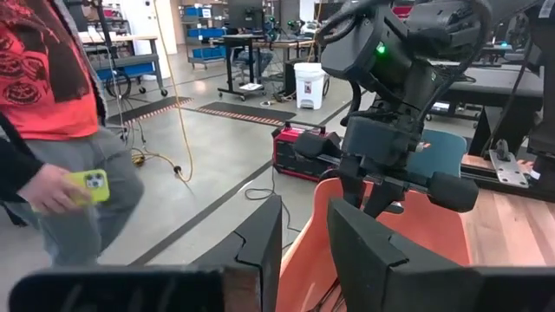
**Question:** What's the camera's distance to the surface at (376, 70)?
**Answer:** 0.27m

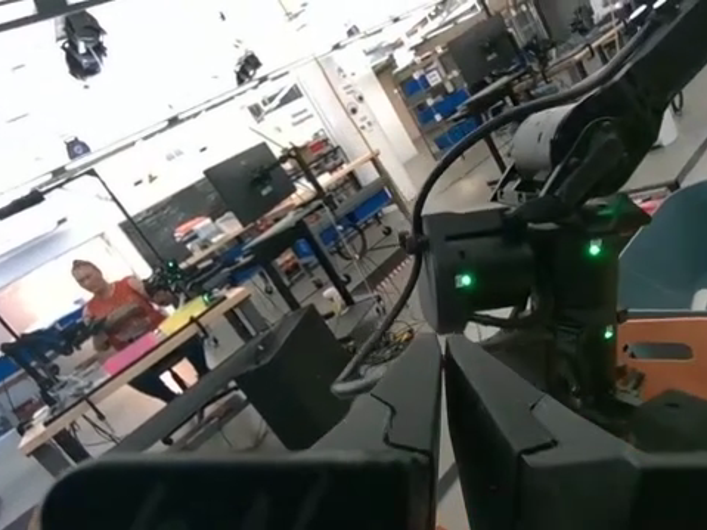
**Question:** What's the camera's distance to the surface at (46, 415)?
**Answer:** 2.46m

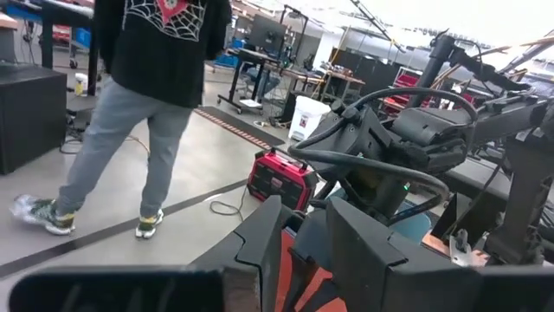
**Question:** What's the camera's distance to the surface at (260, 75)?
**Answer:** 4.82m

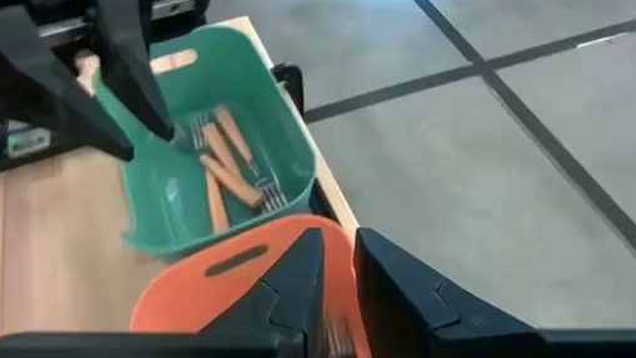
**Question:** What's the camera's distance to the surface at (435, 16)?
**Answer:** 2.02m

